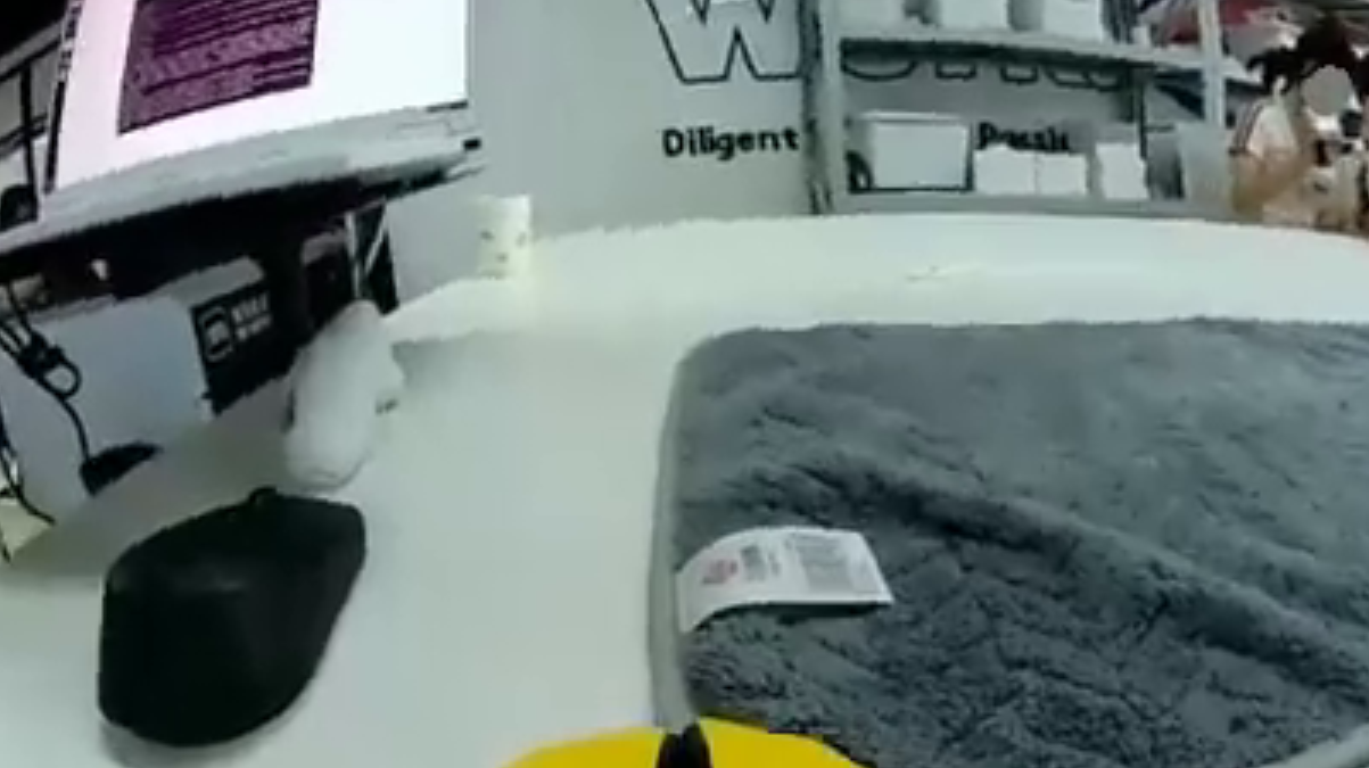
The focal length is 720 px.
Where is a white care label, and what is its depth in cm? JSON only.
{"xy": [783, 575], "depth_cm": 16.9}
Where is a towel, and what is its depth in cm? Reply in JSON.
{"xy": [1172, 527], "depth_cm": 17.0}
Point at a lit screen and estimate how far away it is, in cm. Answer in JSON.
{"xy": [267, 15], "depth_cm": 38.1}
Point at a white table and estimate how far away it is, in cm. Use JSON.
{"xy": [506, 459], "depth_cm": 27.1}
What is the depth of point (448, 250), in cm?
285.5
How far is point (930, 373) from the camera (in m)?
0.315
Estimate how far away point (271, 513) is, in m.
0.179
